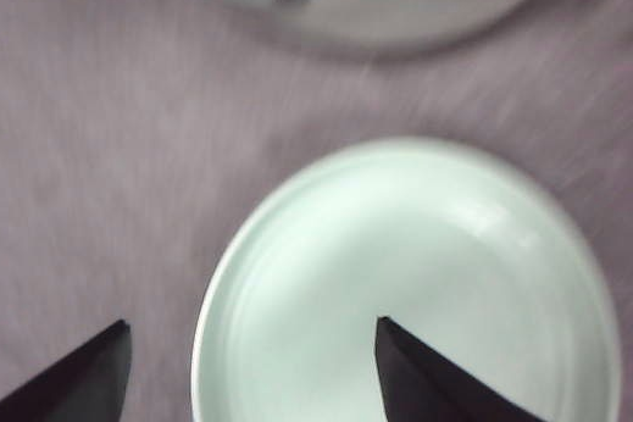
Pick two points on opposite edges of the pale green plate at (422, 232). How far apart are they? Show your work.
Physical size ~ 19.5 cm
Edge pixels: (193, 356), (602, 282)
Size in pixels = sqrt((602 - 193)**2 + (356 - 282)**2) = 416 px
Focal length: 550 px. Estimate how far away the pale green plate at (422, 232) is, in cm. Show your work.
Distance = focal length * physical size / size in pixels = 550 * 19.5 / 416 = 25.8 cm
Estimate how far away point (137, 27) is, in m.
0.271
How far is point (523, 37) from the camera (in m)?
0.301
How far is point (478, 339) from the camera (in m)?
0.277
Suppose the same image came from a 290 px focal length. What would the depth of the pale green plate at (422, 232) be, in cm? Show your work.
Distance = focal length * physical size / size in pixels = 290 * 19.5 / 416 = 13.6 cm
